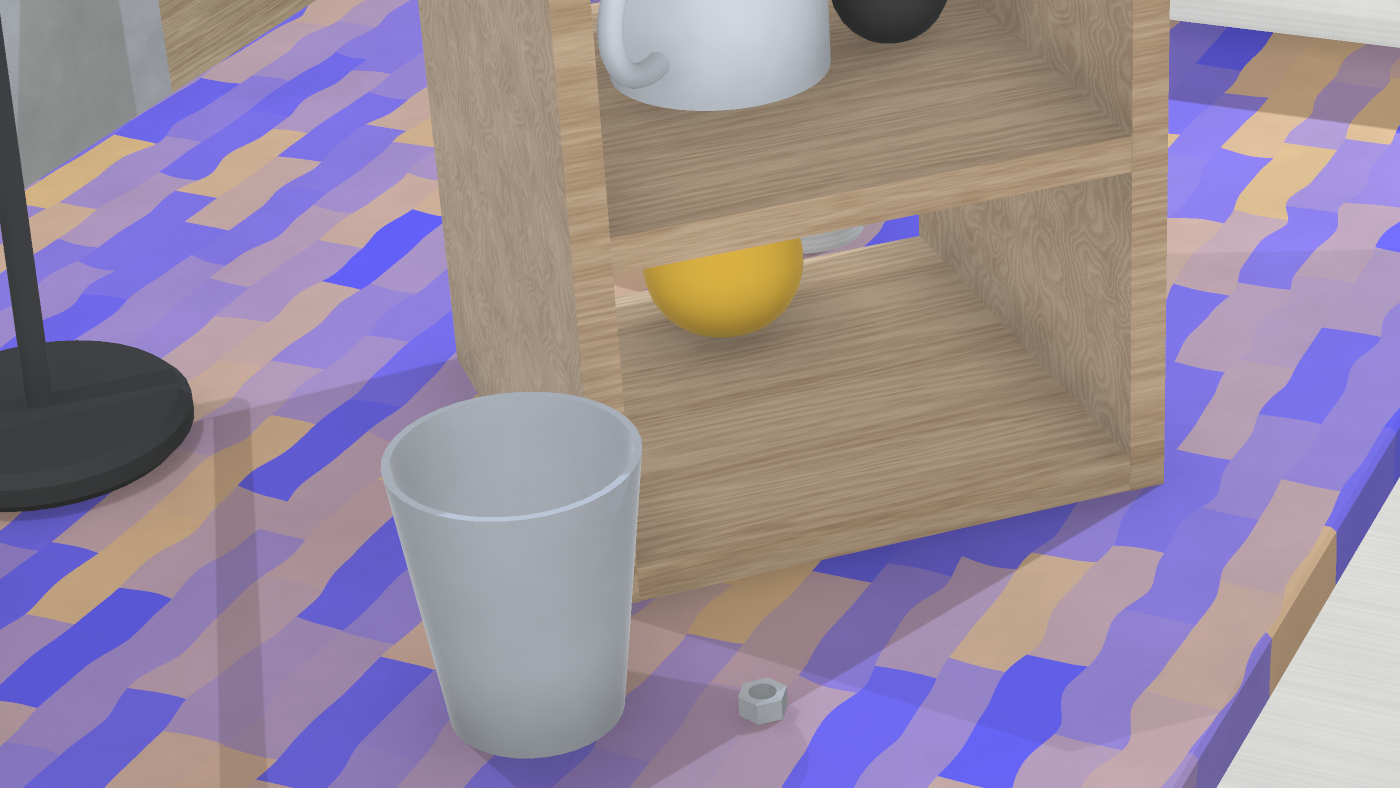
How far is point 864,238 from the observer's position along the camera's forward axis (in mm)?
1474

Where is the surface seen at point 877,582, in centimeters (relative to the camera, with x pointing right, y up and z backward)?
(6.8, -7.3, -120.6)

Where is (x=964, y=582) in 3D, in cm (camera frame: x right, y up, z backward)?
(10.2, -7.2, -120.2)

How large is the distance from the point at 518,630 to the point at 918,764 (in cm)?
14.9

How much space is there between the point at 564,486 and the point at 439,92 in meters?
0.24

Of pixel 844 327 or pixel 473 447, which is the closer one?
pixel 473 447

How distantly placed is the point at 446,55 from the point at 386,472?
251 millimetres

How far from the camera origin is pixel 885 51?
1269 mm

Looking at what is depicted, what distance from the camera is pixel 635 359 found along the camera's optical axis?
1348mm

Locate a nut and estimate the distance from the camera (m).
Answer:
(763, 701), 1.123 m

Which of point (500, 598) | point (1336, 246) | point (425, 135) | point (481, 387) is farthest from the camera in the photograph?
point (425, 135)

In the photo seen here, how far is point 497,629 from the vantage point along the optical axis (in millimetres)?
1081

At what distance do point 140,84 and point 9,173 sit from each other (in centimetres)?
74.2

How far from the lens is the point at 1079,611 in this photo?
3.868ft

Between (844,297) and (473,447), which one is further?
(844,297)

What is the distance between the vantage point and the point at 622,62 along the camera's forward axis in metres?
1.19

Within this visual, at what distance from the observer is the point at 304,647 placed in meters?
1.19

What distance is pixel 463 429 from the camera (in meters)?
1.13
